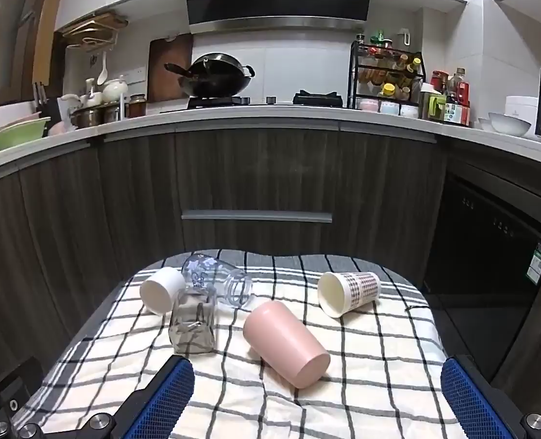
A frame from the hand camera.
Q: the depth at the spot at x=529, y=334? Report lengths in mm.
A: 425mm
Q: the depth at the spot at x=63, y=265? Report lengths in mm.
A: 922mm
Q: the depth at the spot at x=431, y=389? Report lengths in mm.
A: 298mm
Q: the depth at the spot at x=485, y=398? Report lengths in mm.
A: 60mm
